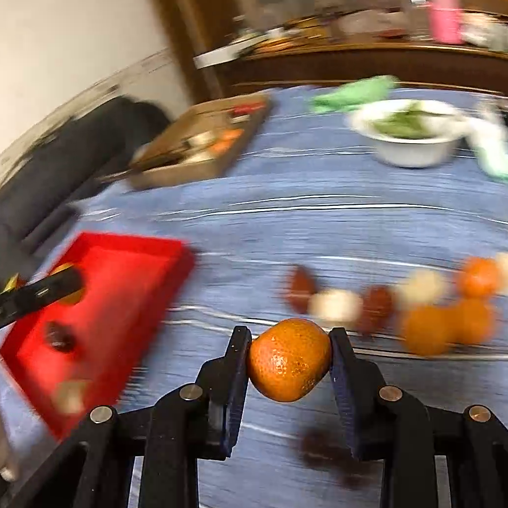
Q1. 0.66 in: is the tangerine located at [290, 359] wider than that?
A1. Yes.

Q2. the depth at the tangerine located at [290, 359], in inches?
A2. The tangerine located at [290, 359] sits 3.9 in from the camera.

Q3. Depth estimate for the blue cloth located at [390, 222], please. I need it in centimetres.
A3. The blue cloth located at [390, 222] sits 28.3 cm from the camera.

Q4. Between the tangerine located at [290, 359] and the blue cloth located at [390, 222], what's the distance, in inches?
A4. The 3D distance between the tangerine located at [290, 359] and the blue cloth located at [390, 222] comes to 8.7 in.

